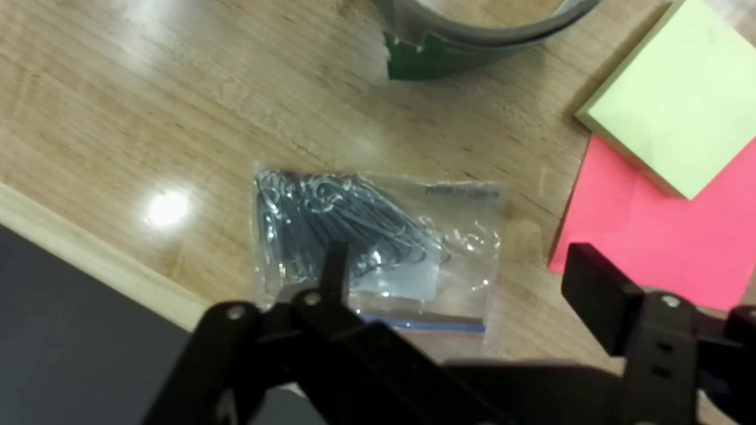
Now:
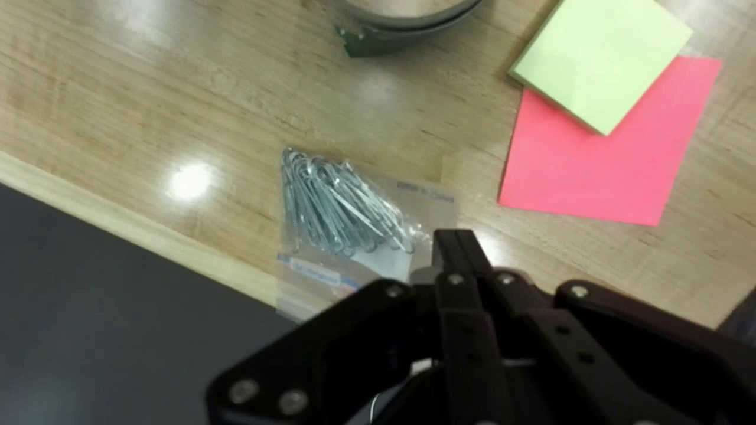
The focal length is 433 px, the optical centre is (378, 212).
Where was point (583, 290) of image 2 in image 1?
on the gripper
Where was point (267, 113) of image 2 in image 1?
[282, 134]
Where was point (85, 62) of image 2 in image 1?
[67, 53]
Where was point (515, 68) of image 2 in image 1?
[588, 110]
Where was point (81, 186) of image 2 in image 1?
[38, 201]
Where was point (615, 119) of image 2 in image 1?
[701, 182]
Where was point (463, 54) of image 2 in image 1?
[525, 88]
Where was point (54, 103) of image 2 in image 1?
[20, 98]
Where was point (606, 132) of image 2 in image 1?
[689, 196]
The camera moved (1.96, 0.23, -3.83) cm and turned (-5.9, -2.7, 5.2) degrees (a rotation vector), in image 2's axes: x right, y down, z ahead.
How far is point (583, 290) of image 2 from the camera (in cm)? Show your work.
Match in image 1: it moves with the camera, so can't triangulate
Depth ≈ 11.8 cm
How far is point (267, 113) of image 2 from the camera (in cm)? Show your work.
Match in image 1: (282, 134)
Lens distortion: small
Without the rotation = (282, 134) rotated by (5.9, 2.7, -5.2) degrees = (292, 96)
Shift in x = 292 - 267 = 25 px
Pixels from centre = 292 - 378 = -86 px
Depth = (focal length × move right - pixels from centre × move ahead) / shift = (433 × 1.96 - (-86) × (-3.83)) / 25 = (848.68 - 329.38) / 25 = 519.3 / 25 = 20.8 cm
